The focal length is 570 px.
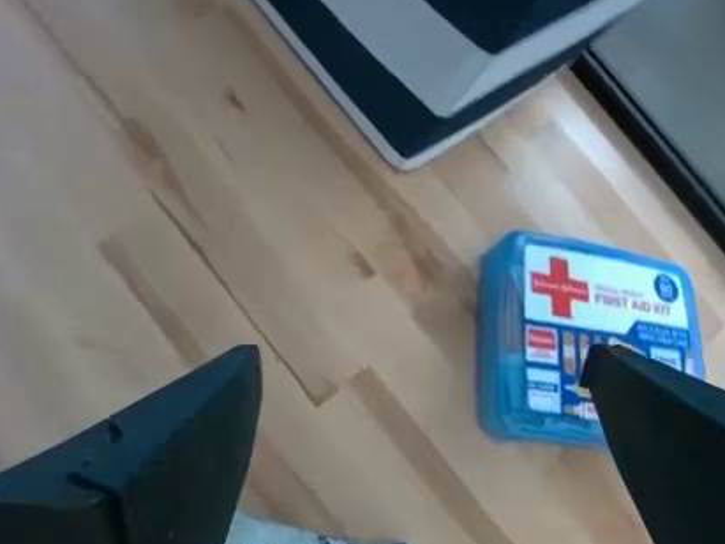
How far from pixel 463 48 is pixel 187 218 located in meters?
0.195

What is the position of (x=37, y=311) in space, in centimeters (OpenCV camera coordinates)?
(-17.9, 2.2, 32.4)

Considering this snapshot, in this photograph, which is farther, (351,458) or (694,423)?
(351,458)

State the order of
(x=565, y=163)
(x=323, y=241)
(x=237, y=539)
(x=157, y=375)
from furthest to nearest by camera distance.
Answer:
(x=565, y=163) > (x=323, y=241) > (x=157, y=375) > (x=237, y=539)

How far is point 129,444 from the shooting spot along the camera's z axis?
0.223 ft

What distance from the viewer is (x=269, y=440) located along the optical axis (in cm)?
33.3

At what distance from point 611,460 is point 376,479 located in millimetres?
170

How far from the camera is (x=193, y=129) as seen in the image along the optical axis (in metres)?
0.385

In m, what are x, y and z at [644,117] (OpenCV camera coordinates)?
(0.244, -0.133, 0.484)

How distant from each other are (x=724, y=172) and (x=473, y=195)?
5.532ft

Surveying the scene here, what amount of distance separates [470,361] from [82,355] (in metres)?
0.235

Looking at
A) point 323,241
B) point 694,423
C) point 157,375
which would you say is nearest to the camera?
point 694,423

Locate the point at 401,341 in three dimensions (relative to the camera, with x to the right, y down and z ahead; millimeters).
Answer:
(26, 45, 375)

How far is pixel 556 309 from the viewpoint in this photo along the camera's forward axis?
36.4 cm

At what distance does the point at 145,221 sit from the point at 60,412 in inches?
4.65

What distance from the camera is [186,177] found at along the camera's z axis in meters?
0.373

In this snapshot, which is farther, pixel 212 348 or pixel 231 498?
pixel 212 348

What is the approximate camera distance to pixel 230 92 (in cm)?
40.2

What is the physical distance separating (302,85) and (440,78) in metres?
0.147

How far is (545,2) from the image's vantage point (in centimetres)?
23.7

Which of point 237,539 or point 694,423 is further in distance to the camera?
point 237,539

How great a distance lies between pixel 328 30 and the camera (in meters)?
0.354

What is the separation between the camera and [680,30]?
6.277ft
